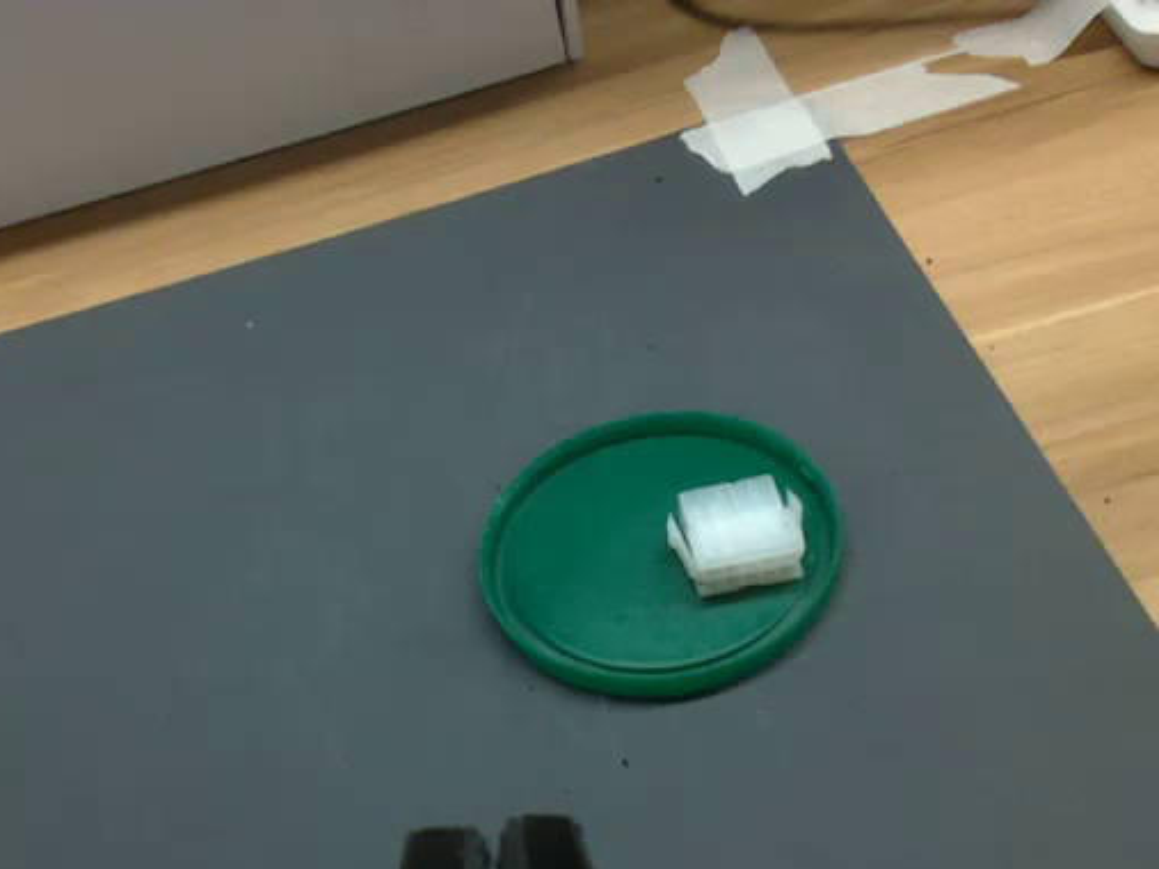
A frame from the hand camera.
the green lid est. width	0.085 m
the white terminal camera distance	0.317 m
